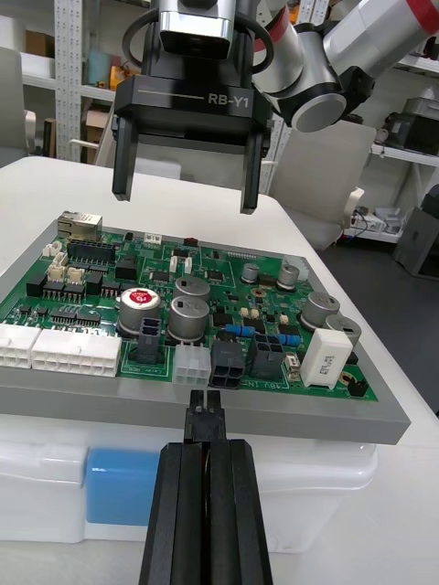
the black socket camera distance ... 6in
